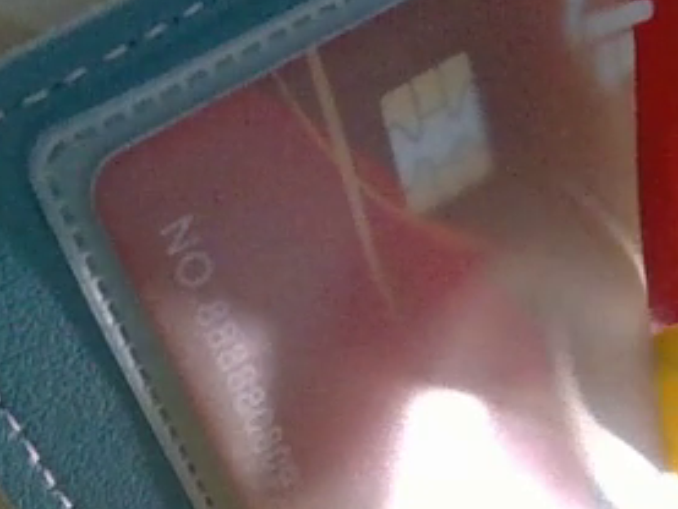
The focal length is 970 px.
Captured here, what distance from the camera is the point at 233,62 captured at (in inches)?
2.83

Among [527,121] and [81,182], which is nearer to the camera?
[81,182]

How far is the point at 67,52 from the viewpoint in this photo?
0.219ft

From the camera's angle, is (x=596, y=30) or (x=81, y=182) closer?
(x=81, y=182)

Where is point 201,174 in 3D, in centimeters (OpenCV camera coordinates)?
(-1.0, -0.6, 7.2)

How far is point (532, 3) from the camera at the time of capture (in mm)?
87

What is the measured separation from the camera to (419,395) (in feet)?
0.294

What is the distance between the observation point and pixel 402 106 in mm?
81

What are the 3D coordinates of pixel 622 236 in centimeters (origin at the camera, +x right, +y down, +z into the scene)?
(2.8, -0.2, 10.0)

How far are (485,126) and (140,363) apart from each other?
0.036 metres

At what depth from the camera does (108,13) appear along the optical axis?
6.9cm

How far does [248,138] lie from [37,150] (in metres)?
0.016

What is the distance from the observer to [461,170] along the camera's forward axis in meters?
0.086

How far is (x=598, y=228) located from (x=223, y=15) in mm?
45

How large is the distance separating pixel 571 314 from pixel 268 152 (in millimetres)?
39

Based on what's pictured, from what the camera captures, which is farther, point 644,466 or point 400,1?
point 644,466

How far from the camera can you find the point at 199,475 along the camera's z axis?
0.261ft
